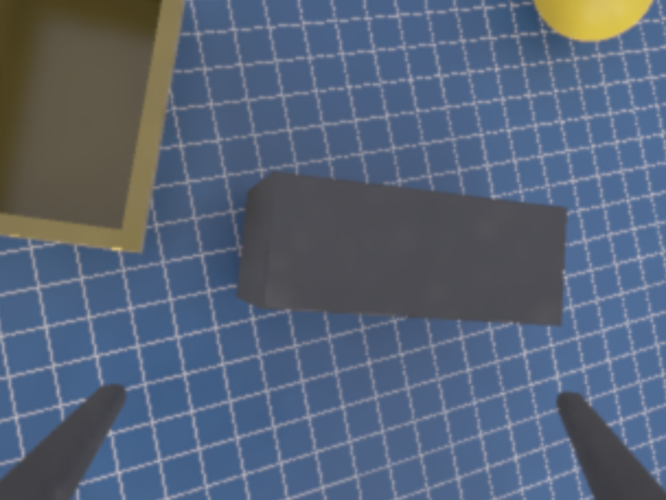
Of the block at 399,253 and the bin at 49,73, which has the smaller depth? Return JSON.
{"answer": "block"}

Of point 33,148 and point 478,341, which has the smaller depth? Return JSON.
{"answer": "point 33,148"}

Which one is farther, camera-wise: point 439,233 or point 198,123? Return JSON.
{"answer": "point 198,123"}

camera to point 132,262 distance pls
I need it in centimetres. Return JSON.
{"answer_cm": 26.7}

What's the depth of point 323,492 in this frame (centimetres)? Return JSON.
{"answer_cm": 28.5}

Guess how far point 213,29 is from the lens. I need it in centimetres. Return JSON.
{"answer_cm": 27.5}

